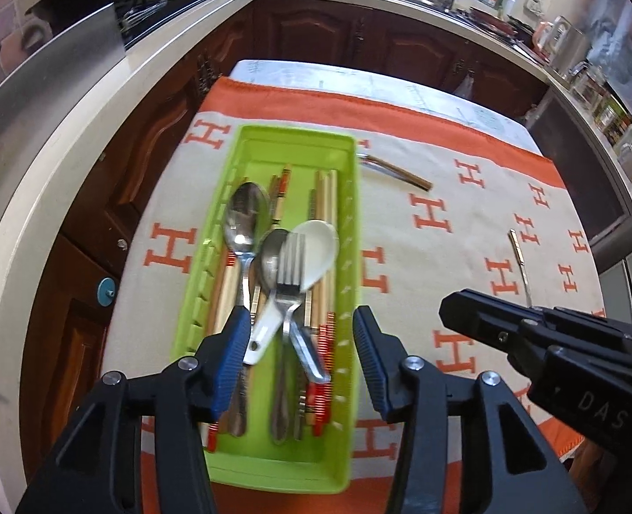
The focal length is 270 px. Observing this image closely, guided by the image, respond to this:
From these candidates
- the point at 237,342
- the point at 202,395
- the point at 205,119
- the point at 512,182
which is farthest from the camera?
the point at 512,182

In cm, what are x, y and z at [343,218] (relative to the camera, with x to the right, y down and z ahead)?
(2.4, -3.4, 24.0)

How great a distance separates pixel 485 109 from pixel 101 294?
76.2 cm

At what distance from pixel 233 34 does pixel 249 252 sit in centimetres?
63.5

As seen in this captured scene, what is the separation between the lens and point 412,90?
0.413 m

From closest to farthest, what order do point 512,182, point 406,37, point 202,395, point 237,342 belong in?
point 202,395 → point 237,342 → point 512,182 → point 406,37

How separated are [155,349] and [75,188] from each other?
0.163 m

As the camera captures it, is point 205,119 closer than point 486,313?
No

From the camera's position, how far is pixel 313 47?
675mm

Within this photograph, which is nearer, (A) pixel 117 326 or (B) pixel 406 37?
(A) pixel 117 326

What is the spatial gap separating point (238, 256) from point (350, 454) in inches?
6.77

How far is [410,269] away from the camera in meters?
0.248

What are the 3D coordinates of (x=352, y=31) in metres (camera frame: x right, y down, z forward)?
(0.125, -0.689, 0.613)

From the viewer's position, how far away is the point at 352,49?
67.1cm

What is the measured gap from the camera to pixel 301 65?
402 mm

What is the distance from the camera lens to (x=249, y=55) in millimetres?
654

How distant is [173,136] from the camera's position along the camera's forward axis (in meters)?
0.371

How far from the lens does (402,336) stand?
8.66 inches

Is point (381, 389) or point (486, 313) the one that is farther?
point (486, 313)

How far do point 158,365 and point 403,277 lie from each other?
228 mm

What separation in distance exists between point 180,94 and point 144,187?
0.565 ft

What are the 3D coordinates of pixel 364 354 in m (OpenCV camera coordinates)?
(0.019, 0.038, 0.099)

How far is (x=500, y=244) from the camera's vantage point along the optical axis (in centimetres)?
27.8
